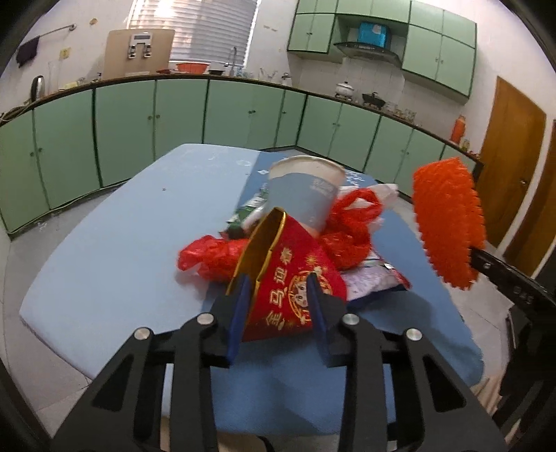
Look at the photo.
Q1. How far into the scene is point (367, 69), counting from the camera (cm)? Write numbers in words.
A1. Two hundred six centimetres.

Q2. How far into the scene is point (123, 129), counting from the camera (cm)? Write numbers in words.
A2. One hundred one centimetres.

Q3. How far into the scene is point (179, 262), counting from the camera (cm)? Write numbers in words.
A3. Eighteen centimetres.

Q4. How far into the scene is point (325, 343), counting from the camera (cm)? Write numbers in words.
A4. Seven centimetres.

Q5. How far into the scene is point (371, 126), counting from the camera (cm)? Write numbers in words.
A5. One hundred ninety-four centimetres.

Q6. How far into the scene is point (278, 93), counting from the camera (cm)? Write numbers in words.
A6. One hundred ninety centimetres.

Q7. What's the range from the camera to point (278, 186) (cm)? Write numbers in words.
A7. Twenty centimetres.

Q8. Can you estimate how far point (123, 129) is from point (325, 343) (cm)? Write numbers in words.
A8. One hundred fifty-five centimetres.

